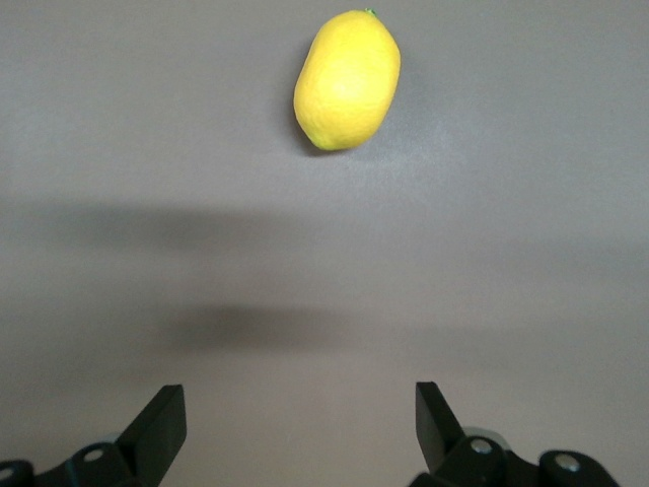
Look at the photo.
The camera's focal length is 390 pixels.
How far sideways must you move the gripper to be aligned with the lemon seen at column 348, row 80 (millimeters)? Estimate: 23 mm right.
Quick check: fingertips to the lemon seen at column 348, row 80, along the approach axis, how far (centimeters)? I'd say 6.3 cm.
